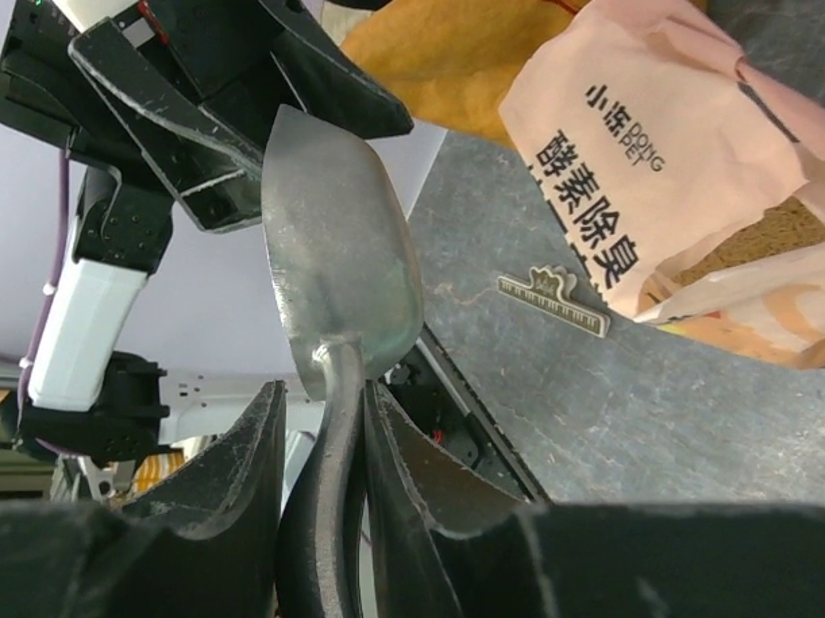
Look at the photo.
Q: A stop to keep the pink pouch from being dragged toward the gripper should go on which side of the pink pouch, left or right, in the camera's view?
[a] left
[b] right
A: a
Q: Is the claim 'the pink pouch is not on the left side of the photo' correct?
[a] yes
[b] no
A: a
